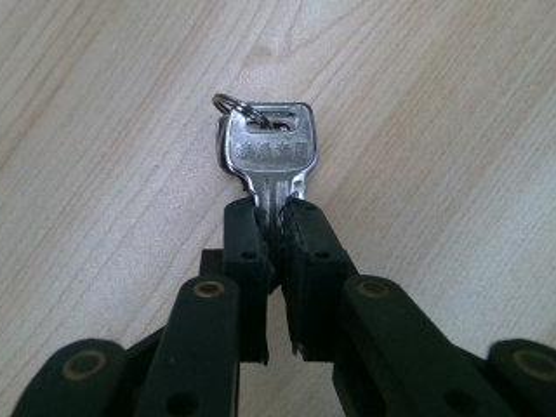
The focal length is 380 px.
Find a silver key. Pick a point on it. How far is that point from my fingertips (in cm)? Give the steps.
Where the fingertips would meet: pixel (263, 233), depth: about 11.4 cm
Silver key: pixel (268, 155), depth: about 9.7 cm
Forward = object depth - fingertip depth = 9.7 - 11.4 = -1.7 cm
Right of the fingertips: about 0.0 cm
Down from the fingertips: about -2.1 cm
Total distance = sqrt(forward^2 + right^2 + down^2) = sqrt((-1.7)^2 + 0.0^2 + (-2.1)^2) = 2.7 cm
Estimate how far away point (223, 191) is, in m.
0.124
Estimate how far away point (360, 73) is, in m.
0.123
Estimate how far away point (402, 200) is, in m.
0.122
